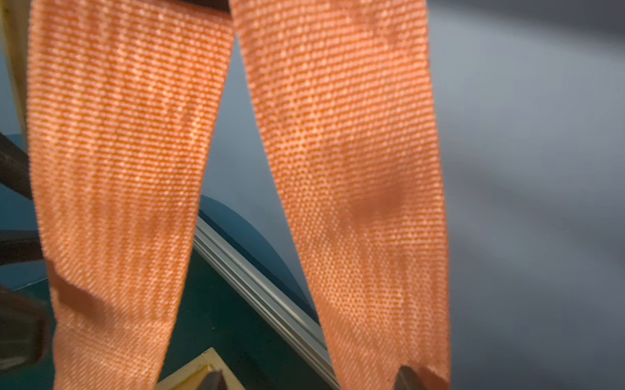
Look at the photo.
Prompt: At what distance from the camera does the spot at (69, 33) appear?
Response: approx. 71 mm

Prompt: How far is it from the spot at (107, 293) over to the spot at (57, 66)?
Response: approx. 59 mm

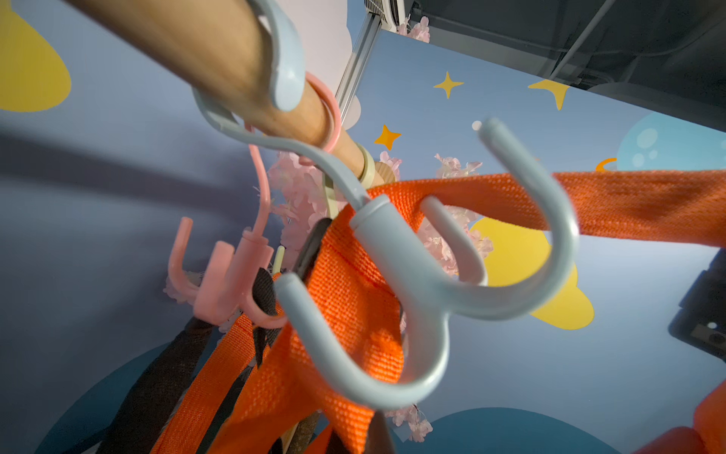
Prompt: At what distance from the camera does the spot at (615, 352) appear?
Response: approx. 529 mm

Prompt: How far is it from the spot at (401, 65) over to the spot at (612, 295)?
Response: approx. 655 mm

